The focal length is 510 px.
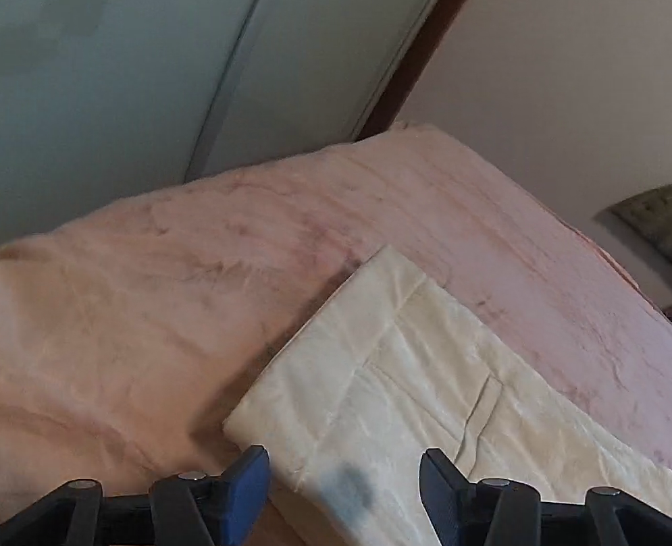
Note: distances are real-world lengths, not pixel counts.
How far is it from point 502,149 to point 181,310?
4.949 ft

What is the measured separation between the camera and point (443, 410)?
26.2 cm

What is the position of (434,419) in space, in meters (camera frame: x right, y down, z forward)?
(0.052, 0.077, 0.254)

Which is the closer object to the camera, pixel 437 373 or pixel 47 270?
pixel 47 270

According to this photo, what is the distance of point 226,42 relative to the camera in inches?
30.85

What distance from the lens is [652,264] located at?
1.397 m

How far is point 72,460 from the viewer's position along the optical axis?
6.28 inches

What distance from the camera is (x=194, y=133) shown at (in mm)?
880

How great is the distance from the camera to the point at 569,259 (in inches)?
24.81

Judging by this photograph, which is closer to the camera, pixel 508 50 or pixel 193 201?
pixel 193 201

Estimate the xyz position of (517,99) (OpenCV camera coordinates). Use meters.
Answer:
(0.566, -0.570, 1.474)

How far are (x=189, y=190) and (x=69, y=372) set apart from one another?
0.178 m

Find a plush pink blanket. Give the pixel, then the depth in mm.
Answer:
(92, 319), 210 mm

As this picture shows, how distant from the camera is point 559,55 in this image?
1.363 meters

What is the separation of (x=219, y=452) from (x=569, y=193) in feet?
5.091

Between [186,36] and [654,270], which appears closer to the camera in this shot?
[186,36]

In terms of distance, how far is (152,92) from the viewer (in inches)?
28.14

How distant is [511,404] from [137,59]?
0.656 metres
